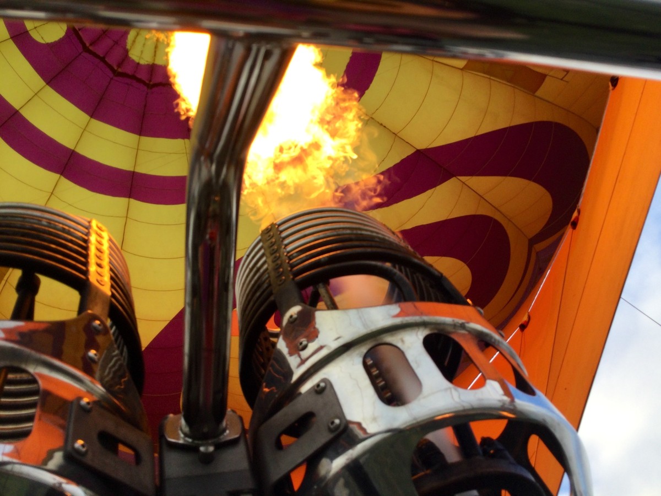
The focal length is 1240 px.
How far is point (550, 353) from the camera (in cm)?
353.4
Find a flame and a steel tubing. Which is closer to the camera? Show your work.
Flame: pixel (293, 135), depth: about 348.0 cm
Steel tubing: pixel (216, 219), depth: about 101.1 cm
Depths: 101.1 < 348.0
Closer: steel tubing
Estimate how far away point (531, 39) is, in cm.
70.0
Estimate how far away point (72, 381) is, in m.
1.264
